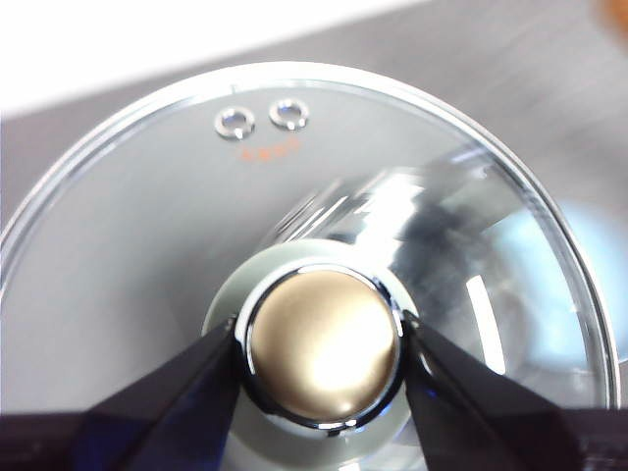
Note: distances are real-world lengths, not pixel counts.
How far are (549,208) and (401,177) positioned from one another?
6.4 cm

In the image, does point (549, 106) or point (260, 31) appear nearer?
point (549, 106)

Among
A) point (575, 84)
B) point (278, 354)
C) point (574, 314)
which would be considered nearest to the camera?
point (278, 354)

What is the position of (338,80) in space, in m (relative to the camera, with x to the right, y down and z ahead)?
(0.008, -0.072, 0.207)

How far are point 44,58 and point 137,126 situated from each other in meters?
0.567

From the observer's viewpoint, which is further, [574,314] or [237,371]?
[574,314]

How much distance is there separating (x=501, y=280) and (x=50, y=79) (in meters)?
0.701

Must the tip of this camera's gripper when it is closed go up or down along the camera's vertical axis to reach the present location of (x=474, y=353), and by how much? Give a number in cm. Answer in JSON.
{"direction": "down", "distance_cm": 2.2}

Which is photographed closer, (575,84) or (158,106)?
(158,106)

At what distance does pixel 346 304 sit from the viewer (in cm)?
10.9

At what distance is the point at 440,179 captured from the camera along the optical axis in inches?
7.99

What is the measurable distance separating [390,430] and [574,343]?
4.35 inches

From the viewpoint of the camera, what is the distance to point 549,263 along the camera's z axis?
0.191m

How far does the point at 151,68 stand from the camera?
72.1 cm

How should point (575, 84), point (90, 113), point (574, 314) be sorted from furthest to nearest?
point (575, 84) > point (90, 113) > point (574, 314)

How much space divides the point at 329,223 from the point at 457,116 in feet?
0.253

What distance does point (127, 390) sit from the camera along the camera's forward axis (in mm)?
87

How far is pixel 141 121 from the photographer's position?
193 mm

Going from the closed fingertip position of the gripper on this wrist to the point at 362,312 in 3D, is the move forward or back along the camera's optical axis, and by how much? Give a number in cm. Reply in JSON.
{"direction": "back", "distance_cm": 2.4}

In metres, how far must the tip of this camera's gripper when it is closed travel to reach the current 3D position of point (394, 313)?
0.027

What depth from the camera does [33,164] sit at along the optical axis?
612 millimetres

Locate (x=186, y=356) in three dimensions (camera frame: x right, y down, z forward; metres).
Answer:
(-0.030, 0.027, 0.101)

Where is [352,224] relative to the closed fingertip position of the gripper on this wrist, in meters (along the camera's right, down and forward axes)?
(0.014, -0.032, 0.063)

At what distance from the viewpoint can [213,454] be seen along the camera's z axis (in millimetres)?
100

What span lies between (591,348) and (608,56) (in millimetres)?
783

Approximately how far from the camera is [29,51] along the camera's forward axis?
23.93 inches

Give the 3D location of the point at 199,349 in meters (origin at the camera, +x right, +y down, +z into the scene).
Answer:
(-0.028, 0.027, 0.104)
